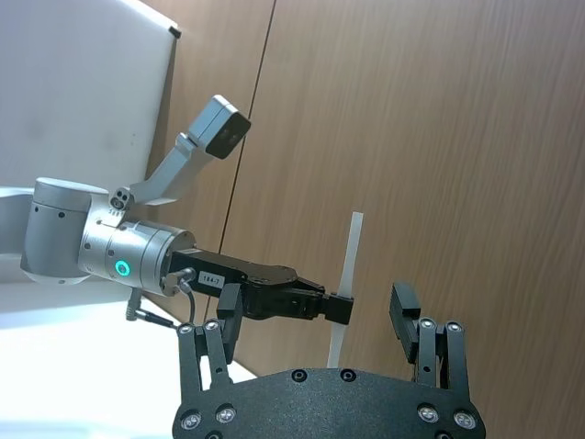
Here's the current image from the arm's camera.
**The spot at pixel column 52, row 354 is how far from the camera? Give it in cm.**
57.7

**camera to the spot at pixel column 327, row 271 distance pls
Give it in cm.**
55.5

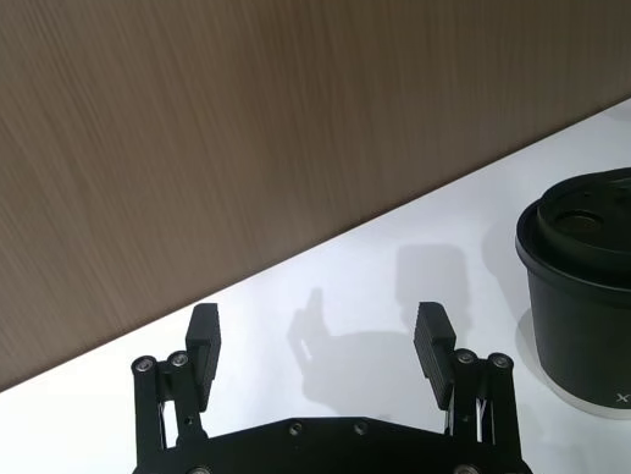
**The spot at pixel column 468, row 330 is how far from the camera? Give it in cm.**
31.5

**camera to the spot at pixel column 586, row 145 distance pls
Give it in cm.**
48.9

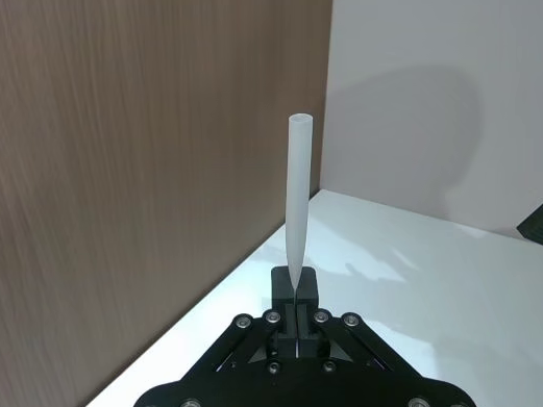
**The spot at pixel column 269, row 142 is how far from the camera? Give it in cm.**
59.7

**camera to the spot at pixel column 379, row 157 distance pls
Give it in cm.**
74.5

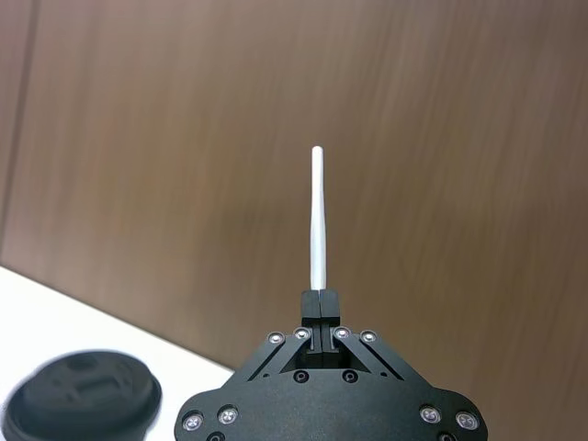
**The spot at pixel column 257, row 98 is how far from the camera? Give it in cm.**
43.7

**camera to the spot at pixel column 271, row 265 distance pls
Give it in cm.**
44.3

